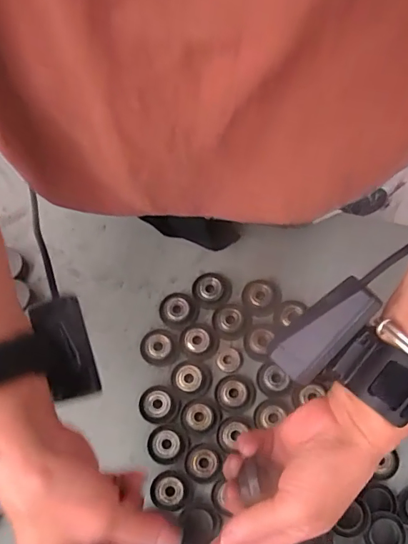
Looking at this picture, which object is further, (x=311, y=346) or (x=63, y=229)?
(x=63, y=229)

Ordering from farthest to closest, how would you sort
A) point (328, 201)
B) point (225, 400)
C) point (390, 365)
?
point (225, 400)
point (328, 201)
point (390, 365)

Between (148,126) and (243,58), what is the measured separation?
0.05 meters

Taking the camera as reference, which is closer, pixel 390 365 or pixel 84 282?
pixel 390 365

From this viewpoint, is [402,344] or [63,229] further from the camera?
[63,229]

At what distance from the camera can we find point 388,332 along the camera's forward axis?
253 millimetres

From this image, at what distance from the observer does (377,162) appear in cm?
23.4

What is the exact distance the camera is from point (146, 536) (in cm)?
22.9

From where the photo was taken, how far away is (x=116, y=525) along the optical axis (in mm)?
219

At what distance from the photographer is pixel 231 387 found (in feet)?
1.20

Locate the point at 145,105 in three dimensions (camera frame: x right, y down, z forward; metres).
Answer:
(-0.024, -0.067, 0.213)

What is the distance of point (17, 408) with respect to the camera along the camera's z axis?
0.754ft

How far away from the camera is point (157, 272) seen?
0.42m

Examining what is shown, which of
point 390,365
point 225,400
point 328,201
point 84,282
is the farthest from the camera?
point 84,282

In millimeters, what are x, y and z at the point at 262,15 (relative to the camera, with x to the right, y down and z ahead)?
(21, -86, 180)

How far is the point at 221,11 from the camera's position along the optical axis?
0.18m

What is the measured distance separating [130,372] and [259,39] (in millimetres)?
277

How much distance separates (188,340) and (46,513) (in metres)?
0.20

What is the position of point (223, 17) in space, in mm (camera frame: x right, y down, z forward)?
(8, -87, 184)

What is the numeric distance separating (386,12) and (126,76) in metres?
0.10

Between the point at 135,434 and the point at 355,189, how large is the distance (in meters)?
0.25

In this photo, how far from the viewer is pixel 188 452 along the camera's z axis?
351 mm

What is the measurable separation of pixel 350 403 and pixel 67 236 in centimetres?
32.0
